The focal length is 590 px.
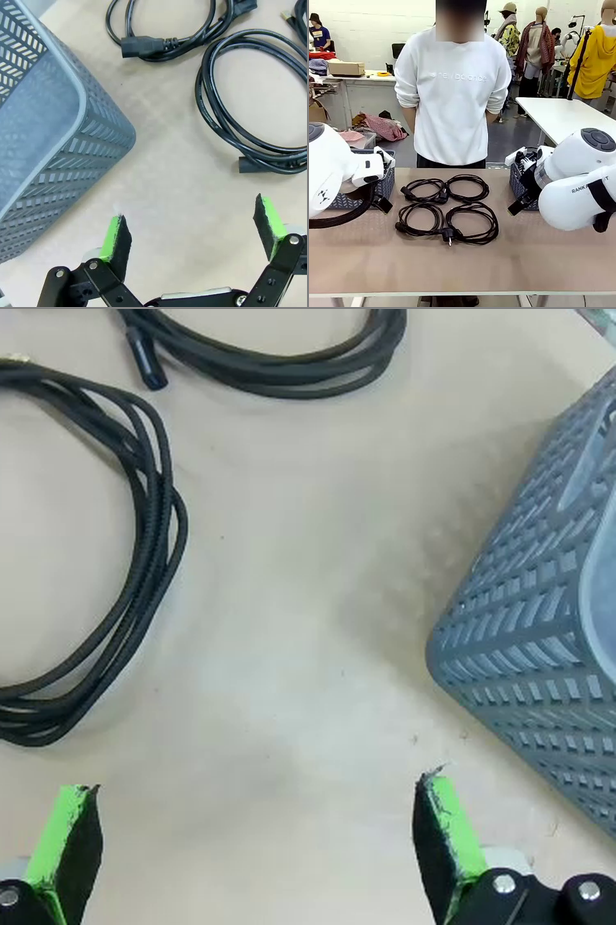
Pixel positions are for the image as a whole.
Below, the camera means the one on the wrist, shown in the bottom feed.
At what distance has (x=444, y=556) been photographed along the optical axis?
29.0 centimetres

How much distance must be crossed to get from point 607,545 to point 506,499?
73 millimetres

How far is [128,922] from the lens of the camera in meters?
0.225

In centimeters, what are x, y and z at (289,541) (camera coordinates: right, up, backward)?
(-0.8, 3.4, -27.0)

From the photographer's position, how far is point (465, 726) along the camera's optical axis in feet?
0.914

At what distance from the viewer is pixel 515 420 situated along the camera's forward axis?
31.9 cm

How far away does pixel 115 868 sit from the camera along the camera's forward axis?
8.95 inches

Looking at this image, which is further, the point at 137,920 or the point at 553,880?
the point at 553,880

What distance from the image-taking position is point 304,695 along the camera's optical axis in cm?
26.1

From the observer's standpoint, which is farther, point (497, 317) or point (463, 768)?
point (497, 317)

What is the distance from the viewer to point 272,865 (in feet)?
0.803

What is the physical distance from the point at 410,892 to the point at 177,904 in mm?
110

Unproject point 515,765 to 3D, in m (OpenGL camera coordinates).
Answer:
(0.106, -0.074, -0.282)

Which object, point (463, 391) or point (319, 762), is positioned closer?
point (319, 762)

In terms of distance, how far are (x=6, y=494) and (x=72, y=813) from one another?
0.588ft

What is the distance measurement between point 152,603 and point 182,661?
0.035 metres

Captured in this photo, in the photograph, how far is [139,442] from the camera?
9.45 inches
